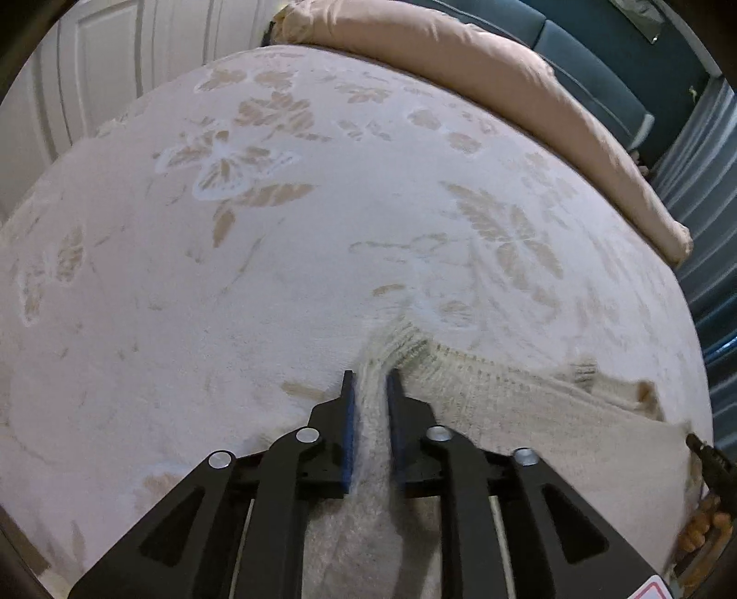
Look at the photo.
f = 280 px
Query: What is the direct line distance between the point at (x=250, y=295) and the point at (x=192, y=230) (mm)?
Result: 58 millimetres.
Query: At which pixel can you see the bed, and how far away, in mm?
Result: (x=276, y=276), 140 millimetres
Query: Tell me if the cream knitted garment at (x=529, y=406) is nearer to the camera than 77 millimetres. Yes or no?
Result: No.
Query: How far from the camera would you say the rolled pink duvet at (x=484, y=78) is (mm)?
Result: 461 millimetres.
Query: Now find how far the point at (x=436, y=214) is from the point at (x=289, y=391). Give it in mm.
Result: 167 millimetres.
